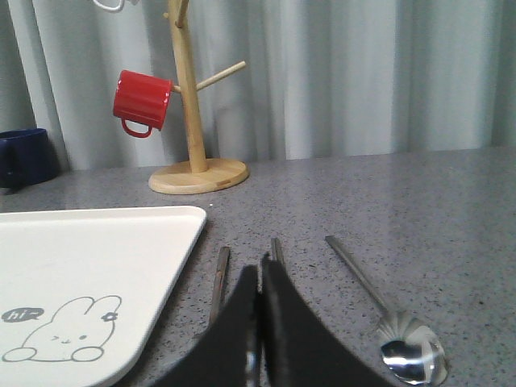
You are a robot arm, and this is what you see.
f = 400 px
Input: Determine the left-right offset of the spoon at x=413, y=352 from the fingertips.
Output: Should be 8.9cm right.
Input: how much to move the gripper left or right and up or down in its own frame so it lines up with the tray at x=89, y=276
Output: Move 15.1cm left and 12.8cm down.
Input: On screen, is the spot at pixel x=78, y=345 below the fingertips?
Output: Yes.
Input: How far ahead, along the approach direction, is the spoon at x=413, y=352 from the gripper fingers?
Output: Roughly 8.8cm.
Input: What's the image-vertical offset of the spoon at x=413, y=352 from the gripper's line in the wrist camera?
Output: Estimate: 10.4cm down.
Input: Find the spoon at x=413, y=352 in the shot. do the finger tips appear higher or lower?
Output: The finger tips are higher in the shot.
